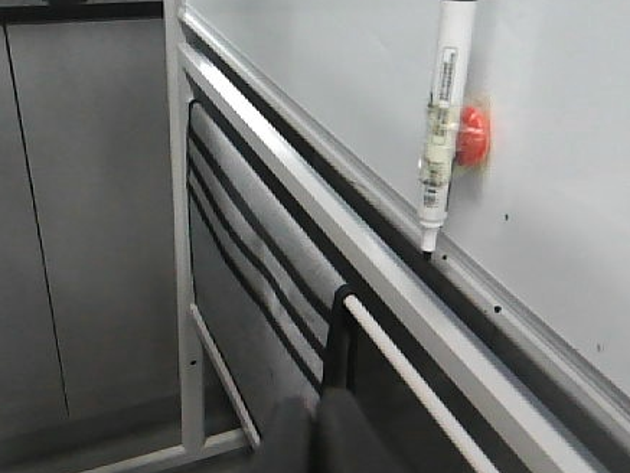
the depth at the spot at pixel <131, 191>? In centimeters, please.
106 cm.
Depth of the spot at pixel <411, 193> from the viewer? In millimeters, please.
About 403 mm from the camera.
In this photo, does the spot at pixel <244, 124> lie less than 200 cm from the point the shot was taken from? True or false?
true
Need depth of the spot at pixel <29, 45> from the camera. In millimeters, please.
The spot at pixel <29, 45> sits about 908 mm away.
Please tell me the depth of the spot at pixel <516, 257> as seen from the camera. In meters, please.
I'd say 0.33 m.
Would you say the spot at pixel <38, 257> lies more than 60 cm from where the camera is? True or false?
true
